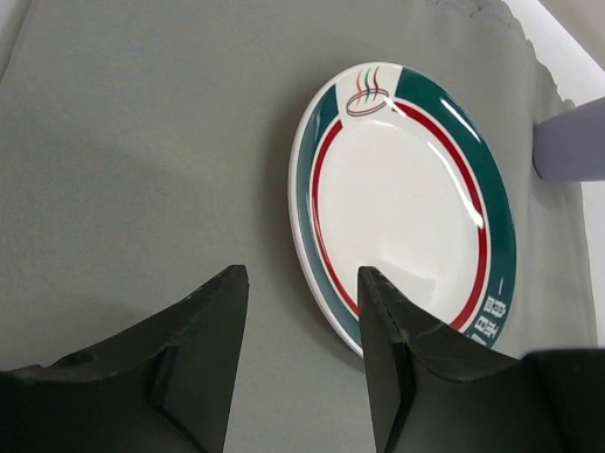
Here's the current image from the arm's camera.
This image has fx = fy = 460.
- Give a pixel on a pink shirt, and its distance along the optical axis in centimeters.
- Not in view
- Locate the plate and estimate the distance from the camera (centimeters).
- x=400, y=209, 29.6 centimeters
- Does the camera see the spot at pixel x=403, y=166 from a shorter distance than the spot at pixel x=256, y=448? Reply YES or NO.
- NO
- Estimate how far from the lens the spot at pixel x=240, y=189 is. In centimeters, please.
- ~23.5 centimeters
